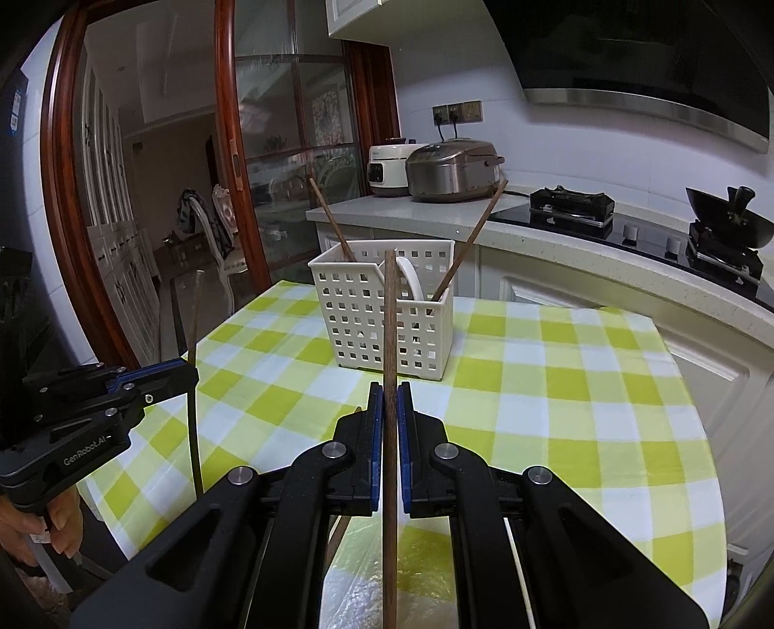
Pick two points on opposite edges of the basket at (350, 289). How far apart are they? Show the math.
Real size ≈ 16.0 cm
Edges: (379, 370), (381, 240)
Size in pixels = sqrt((381 - 379)^2 + (370 - 240)^2) = 130 px
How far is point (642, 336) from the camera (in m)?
0.349
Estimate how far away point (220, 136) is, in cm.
88.2
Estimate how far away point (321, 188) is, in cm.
131.7
